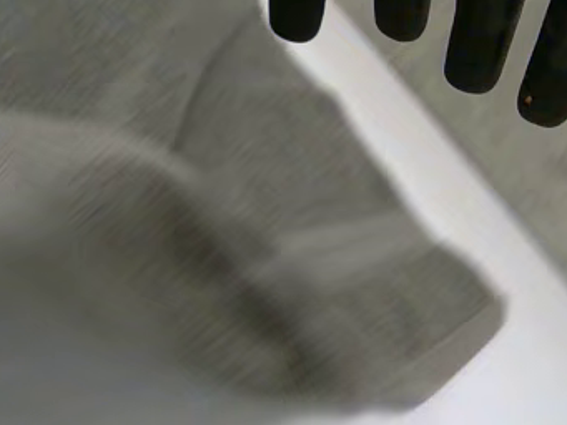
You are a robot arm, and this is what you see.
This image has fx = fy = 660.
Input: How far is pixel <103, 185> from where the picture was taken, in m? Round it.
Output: The estimated depth of pixel <103, 185> from the camera is 0.26 m.
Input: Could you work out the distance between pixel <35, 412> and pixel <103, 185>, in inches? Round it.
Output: The direct distance between pixel <35, 412> and pixel <103, 185> works out to 4 in.
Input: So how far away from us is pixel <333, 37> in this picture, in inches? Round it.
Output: In camera coordinates, pixel <333, 37> has a depth of 25 in.
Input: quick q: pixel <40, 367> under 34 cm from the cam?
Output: yes
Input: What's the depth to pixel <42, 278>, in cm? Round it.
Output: Seen from the camera, pixel <42, 278> lies at a depth of 21 cm.
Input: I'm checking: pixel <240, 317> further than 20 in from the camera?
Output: no
